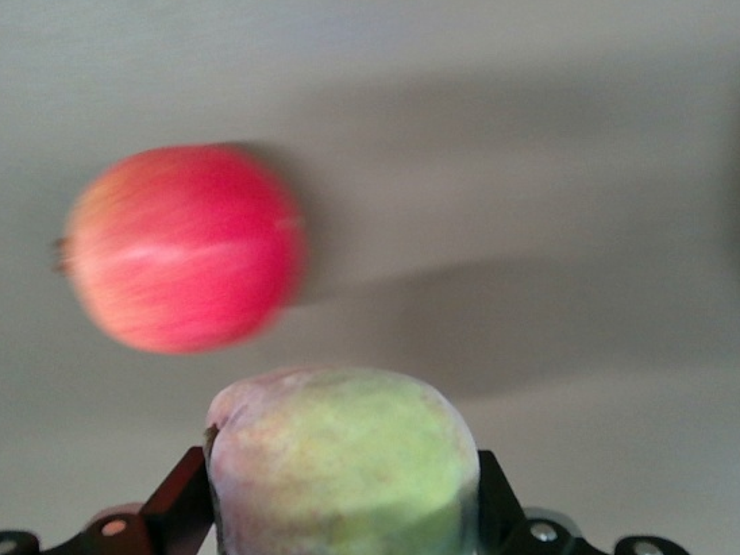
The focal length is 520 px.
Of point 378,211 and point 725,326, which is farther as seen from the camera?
point 725,326

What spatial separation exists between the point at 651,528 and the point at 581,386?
112 millimetres

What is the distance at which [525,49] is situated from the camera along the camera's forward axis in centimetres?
20.0

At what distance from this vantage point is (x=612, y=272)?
0.236 metres

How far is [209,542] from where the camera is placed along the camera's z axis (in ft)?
0.992

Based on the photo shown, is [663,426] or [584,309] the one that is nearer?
[584,309]

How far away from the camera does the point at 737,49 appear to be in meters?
0.199

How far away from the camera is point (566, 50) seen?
20.0 centimetres

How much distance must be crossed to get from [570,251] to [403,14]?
123mm

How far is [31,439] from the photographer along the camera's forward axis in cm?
27.5

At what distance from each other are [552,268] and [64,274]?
0.222 metres

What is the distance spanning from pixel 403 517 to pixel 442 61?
0.163 m

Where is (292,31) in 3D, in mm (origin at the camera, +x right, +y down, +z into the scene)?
(-29, -93, 199)

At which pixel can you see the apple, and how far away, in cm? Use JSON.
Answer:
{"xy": [185, 247], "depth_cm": 16.5}

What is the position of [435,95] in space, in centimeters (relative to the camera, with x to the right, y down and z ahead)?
(2.6, -7.2, 20.7)

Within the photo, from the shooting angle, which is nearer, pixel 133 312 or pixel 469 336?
pixel 133 312

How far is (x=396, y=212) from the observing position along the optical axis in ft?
0.740

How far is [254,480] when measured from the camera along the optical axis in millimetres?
121

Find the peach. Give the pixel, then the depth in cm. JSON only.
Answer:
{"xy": [343, 480], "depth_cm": 11.8}
